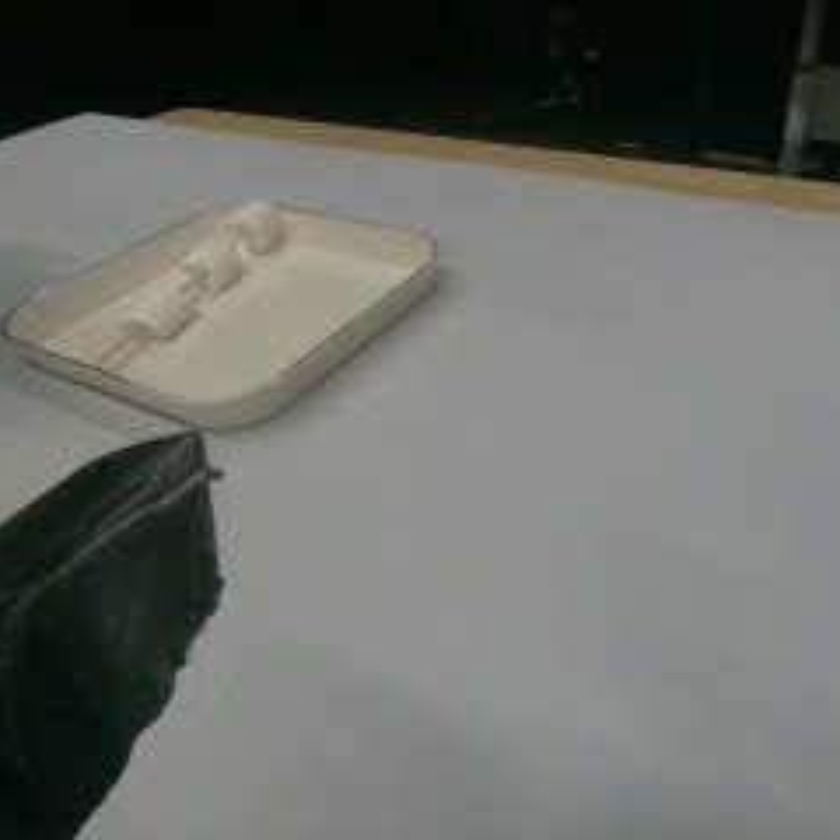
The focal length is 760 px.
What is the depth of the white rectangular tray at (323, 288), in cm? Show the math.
Actual span ≈ 15.5 cm
Edges: (92, 384), (406, 231)
Span in pixels = √((406 - 92)² + (384 - 231)²) = 349 px
Depth = focal length × actual span / span in pixels = 760 × 15.5 / 349 = 33.8 cm
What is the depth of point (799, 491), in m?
0.235
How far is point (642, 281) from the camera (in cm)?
35.0
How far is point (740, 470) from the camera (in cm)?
24.5
